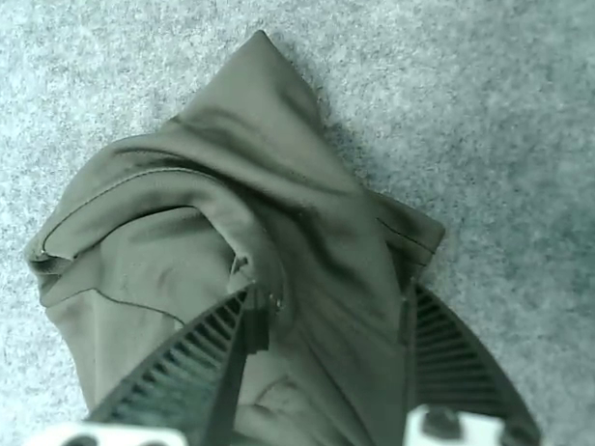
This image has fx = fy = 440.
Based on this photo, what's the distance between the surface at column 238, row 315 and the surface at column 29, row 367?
0.183 metres.
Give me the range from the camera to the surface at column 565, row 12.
0.184 metres.
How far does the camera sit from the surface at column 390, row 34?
0.198 metres.
